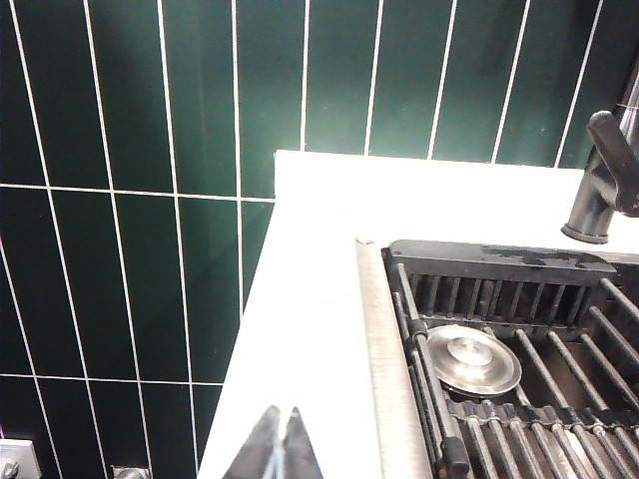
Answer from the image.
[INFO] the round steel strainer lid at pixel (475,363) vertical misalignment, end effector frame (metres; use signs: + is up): -0.192
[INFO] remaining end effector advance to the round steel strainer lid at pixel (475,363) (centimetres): 21.6
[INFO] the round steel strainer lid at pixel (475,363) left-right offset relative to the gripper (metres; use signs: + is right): 0.129
